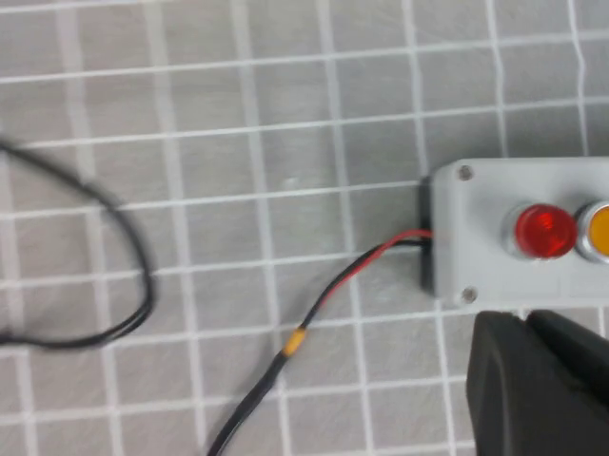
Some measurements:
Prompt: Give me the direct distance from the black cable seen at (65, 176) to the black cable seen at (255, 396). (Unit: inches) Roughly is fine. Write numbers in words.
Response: Seven inches

